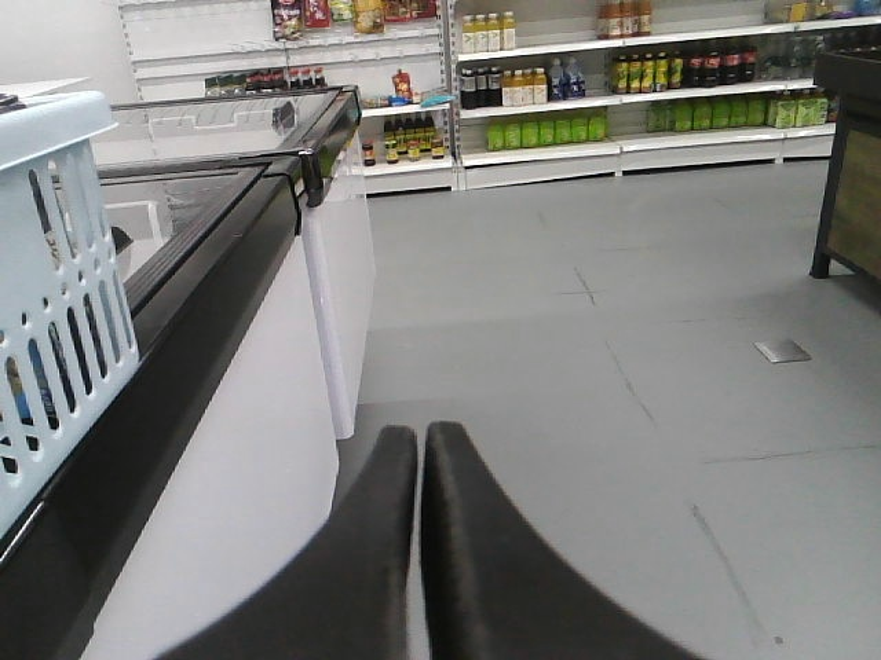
Input: Looking down from my wrist, is the basket off to my left?
Output: Yes
Input: Tell me how much farther the gripper must advance to line up with the basket. Measure in metres. Digits only.
Output: 0.192
